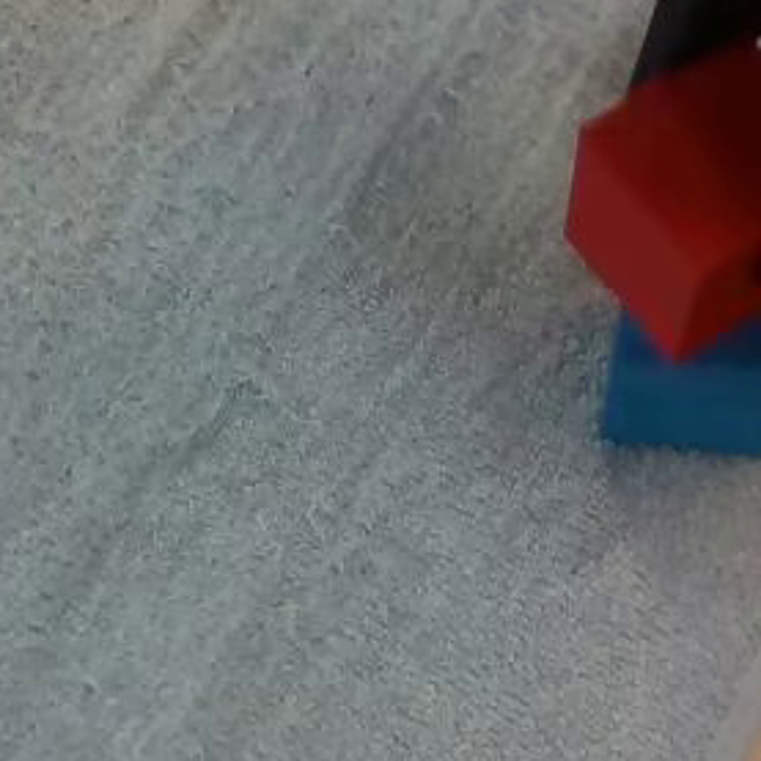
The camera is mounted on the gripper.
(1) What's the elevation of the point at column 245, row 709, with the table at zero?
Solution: Its height is 0.000 metres.
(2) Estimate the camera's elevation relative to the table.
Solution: The camera is at 0.375 metres.
